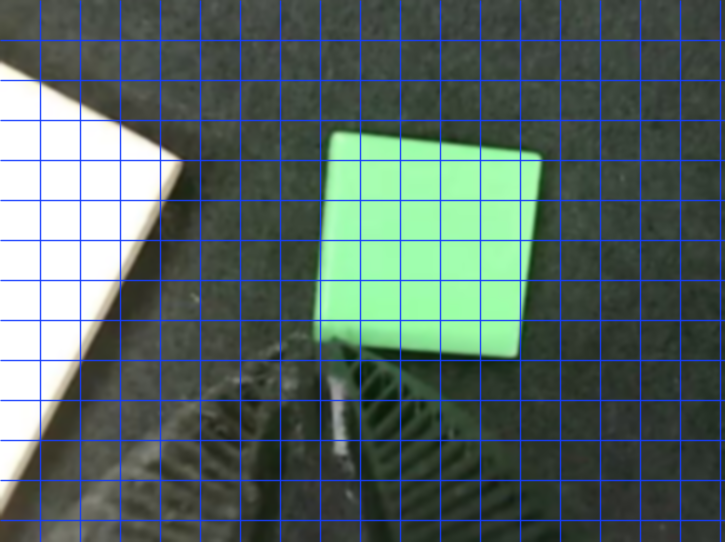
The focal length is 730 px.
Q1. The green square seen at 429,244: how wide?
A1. 3.7 cm or so.

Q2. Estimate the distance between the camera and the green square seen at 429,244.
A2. I'd estimate 12.5 cm.

